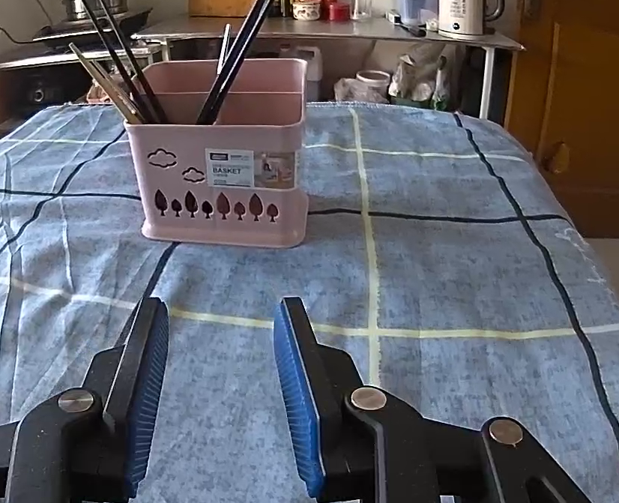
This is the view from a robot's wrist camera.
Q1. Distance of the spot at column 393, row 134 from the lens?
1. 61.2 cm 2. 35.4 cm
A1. 1.

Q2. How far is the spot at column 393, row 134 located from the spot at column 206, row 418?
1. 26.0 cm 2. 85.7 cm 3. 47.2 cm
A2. 3.

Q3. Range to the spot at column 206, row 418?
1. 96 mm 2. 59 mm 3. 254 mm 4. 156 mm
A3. 3.

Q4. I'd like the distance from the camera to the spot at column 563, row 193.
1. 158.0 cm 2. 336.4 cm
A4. 1.

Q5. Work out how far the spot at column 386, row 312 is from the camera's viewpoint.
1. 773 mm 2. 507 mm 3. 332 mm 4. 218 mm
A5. 3.

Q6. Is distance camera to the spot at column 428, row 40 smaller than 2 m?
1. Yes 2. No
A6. 1.

